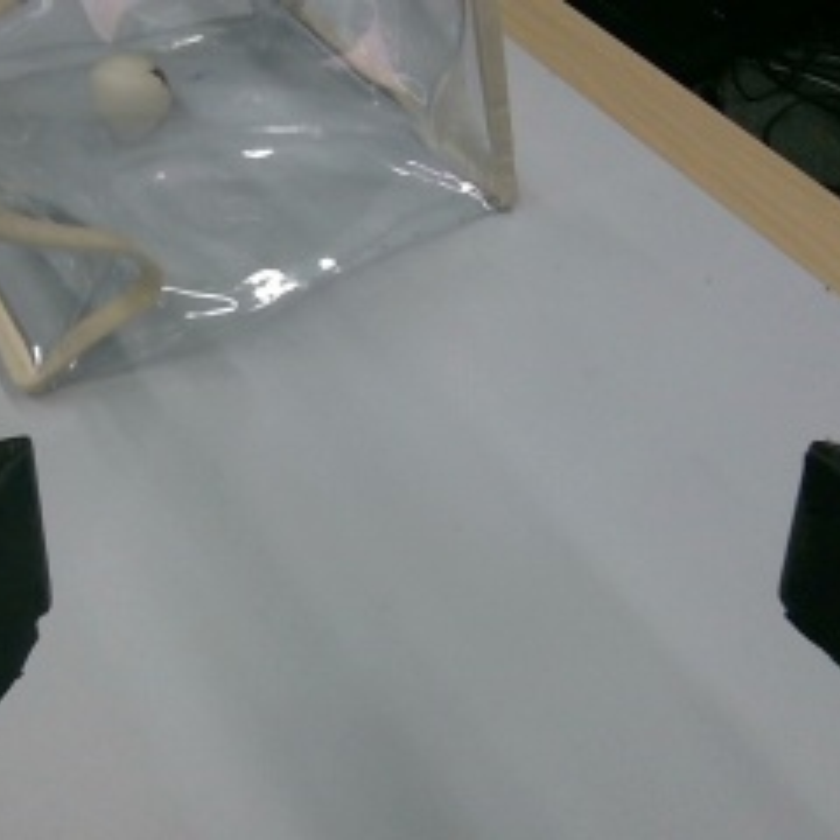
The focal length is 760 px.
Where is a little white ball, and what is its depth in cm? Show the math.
Pixel: (131, 96)
Edge pixels: (98, 110), (164, 78)
Apparent size = √((164 − 98)² + (110 − 78)²) = 73 px
Real size ≈ 4.1 cm
Distance = focal length × real size / apparent size = 760 × 4.1 / 73 = 42.7 cm
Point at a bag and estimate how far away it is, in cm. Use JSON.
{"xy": [162, 159], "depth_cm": 38.1}
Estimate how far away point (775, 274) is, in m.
0.365
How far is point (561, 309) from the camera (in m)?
0.343
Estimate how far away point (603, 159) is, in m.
0.406
